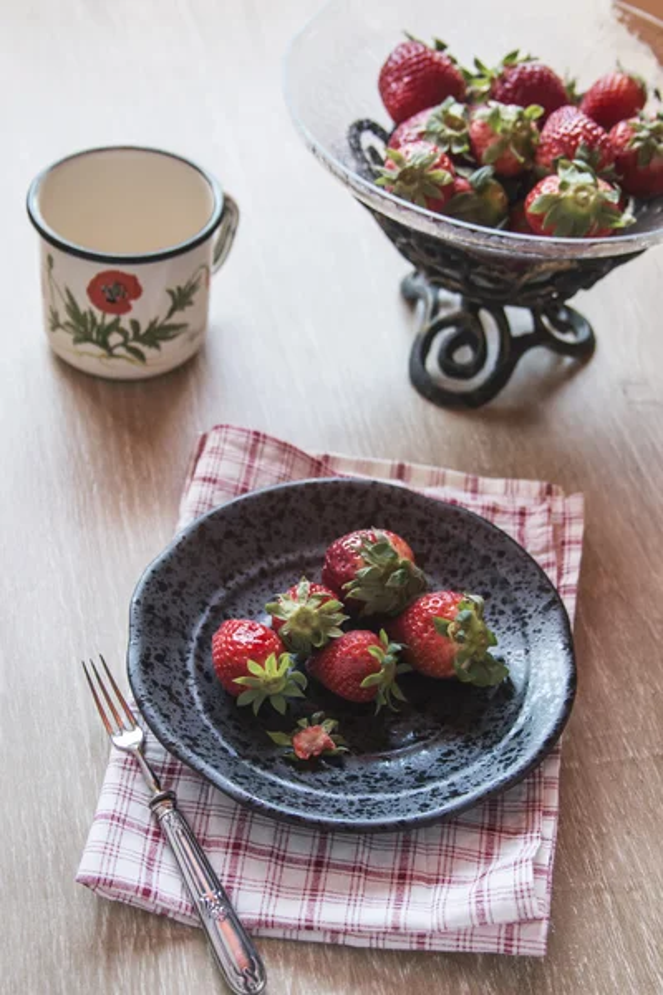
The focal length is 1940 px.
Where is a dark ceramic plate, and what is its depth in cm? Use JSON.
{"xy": [383, 745], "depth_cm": 80.1}
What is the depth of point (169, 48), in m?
1.250
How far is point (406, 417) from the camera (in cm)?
99.5
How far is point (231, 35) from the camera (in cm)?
126.7
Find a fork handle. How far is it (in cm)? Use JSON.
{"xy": [211, 902], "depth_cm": 74.6}
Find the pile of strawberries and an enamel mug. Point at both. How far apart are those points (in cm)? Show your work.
Pile of strawberries: pixel (355, 639), depth: about 79.8 cm
Enamel mug: pixel (128, 257), depth: about 92.6 cm
Gap across the image: about 20.3 cm
Depth gap = 92.6 - 79.8 = 12.8 cm
Distance = sqrt(gap across the image^2 + depth gap^2) = sqrt(20.3^2 + 12.8^2) = 24.0 cm
